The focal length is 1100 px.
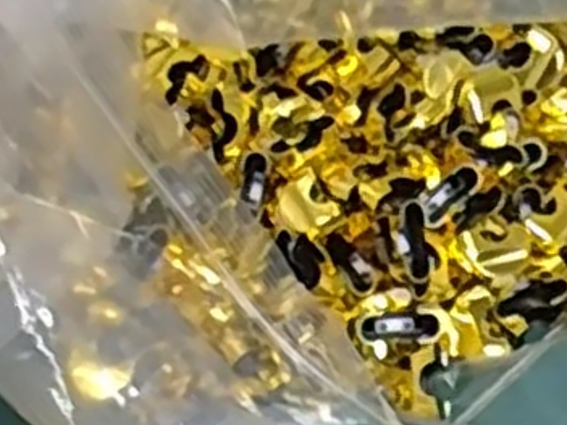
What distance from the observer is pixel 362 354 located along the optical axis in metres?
0.406

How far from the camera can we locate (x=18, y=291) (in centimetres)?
31.2

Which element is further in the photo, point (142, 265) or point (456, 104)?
point (456, 104)

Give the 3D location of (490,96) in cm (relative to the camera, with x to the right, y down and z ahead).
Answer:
(8.4, -4.7, 45.7)

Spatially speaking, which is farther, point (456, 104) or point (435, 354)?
point (456, 104)

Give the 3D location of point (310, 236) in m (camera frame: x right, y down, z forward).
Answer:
(0.010, 0.009, 0.419)

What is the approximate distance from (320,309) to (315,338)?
1.1 centimetres

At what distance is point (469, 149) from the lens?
1.427 ft

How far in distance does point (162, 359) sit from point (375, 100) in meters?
0.136

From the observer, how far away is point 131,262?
0.416m

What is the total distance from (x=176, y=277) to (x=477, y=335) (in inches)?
4.58

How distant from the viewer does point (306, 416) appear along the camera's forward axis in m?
0.396

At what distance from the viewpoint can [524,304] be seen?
425 millimetres

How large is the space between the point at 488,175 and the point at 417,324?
0.073 metres

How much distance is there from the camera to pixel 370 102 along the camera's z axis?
1.480ft

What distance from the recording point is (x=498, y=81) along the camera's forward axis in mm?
458

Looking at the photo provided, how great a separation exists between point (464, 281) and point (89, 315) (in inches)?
5.66

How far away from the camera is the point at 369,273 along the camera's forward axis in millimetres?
427

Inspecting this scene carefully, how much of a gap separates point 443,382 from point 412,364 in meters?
0.014

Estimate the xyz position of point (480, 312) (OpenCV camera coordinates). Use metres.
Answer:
(0.074, 0.038, 0.419)

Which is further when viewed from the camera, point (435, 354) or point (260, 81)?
point (260, 81)
